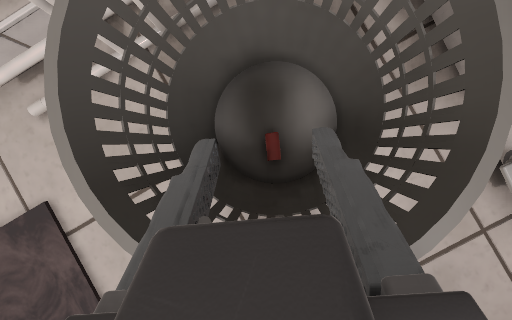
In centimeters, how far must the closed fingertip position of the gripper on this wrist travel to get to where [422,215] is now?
11.1

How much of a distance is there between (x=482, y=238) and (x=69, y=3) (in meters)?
0.561

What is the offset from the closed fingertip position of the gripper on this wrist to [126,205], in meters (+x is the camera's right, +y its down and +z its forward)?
(-0.094, 0.038, 0.045)

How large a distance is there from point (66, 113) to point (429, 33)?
0.262m

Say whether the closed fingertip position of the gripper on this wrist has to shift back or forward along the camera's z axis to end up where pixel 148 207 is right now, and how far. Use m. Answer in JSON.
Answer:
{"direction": "forward", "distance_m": 0.063}

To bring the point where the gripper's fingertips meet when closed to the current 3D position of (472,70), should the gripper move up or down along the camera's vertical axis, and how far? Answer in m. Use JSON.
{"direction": "up", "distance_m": 0.050}

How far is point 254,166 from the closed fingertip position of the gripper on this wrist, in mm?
307

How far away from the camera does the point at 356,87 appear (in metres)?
0.377

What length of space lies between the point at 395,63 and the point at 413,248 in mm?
179

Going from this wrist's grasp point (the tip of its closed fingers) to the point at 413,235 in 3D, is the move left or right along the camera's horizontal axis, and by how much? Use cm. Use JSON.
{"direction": "right", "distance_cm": 9.0}

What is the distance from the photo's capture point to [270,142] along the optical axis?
45.2cm

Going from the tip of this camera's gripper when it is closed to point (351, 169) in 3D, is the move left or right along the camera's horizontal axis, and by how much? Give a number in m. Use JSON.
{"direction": "right", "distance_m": 0.032}

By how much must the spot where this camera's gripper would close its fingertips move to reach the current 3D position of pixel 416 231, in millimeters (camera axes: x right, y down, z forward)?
(92, 50, 19)

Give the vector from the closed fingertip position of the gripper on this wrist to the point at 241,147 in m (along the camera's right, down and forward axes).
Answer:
(-0.027, -0.012, 0.308)

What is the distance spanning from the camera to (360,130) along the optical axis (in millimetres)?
373

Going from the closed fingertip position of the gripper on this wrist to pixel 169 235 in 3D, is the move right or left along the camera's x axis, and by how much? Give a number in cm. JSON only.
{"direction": "left", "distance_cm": 1.9}

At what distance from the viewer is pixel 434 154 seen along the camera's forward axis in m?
0.459

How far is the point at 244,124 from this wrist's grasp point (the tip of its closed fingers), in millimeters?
312

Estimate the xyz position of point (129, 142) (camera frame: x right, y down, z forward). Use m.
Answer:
(-0.105, -0.015, 0.258)

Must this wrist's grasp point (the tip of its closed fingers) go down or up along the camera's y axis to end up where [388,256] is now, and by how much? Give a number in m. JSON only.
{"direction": "down", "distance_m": 0.032}
